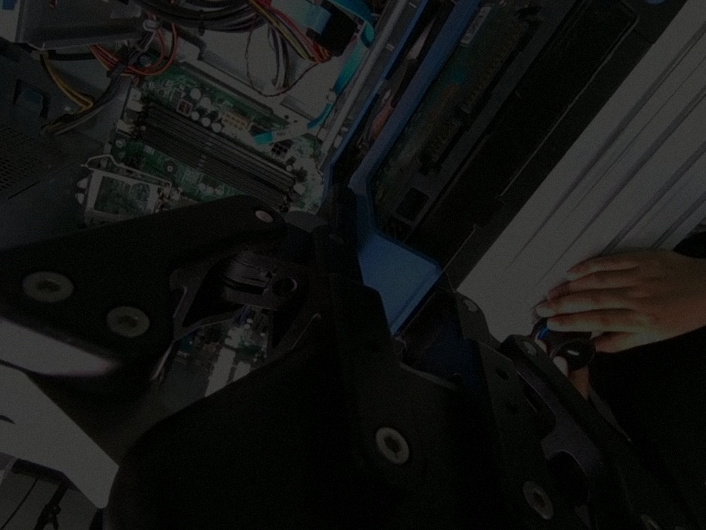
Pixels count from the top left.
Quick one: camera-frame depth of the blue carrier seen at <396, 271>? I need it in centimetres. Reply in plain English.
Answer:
Measured from the camera, the blue carrier seen at <396, 271> is 13.6 cm away.
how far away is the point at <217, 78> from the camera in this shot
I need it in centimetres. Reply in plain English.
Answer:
In this image, the depth of the point at <217, 78> is roughly 35.2 cm.
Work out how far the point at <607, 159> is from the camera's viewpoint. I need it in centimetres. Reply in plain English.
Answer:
Measured from the camera, the point at <607, 159> is 39.6 cm away.
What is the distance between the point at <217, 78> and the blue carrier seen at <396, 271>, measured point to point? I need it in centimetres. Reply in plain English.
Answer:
Measured in 3D, the distance from the point at <217, 78> to the blue carrier seen at <396, 271> is 29.2 cm.
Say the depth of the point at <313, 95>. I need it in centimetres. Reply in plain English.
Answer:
The point at <313, 95> has a depth from the camera of 36.0 cm.
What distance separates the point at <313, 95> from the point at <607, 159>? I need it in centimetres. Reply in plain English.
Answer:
Taking depth into account, the point at <313, 95> and the point at <607, 159> are 27.1 cm apart.
